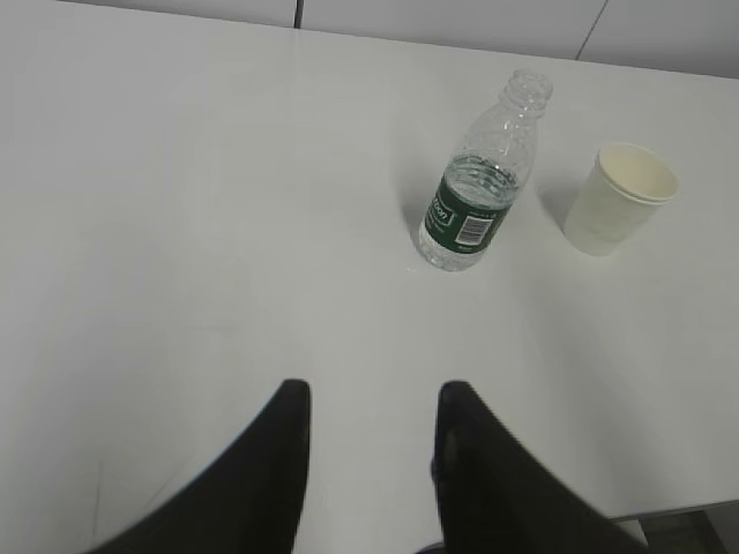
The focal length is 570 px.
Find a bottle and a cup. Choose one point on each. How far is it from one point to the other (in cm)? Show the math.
Bottle: at (479, 192), depth ~ 40.2 cm
Cup: at (622, 196), depth ~ 45.8 cm
Gap in the image plane ~ 12.5 cm
Depth gap = 45.8 - 40.2 = 5.6 cm
Total distance = sqrt(gap in the image plane**2 + depth gap**2) = sqrt(12.5**2 + 5.6**2) = 13.7 cm
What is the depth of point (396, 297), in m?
0.440
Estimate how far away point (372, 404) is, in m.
0.377
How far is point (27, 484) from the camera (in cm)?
30.8
